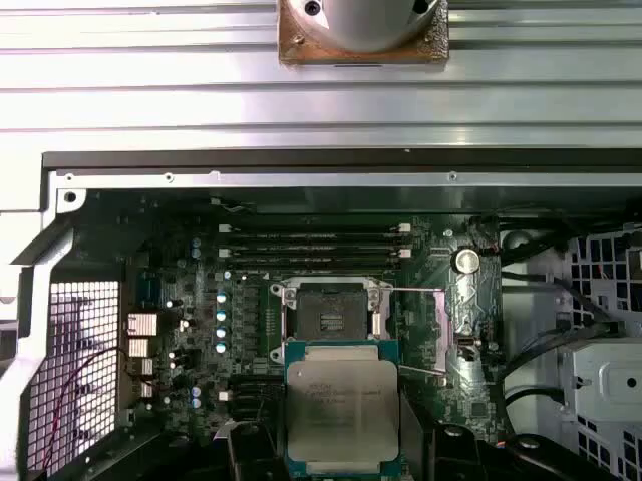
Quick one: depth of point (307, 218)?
340 millimeters or so.

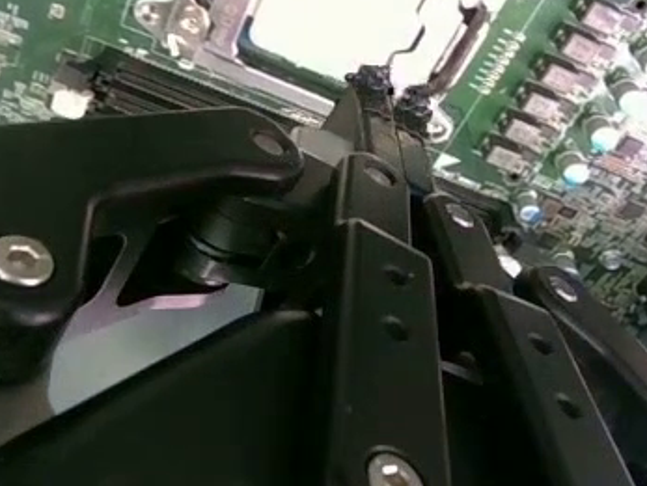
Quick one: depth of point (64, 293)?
72 millimeters or so.

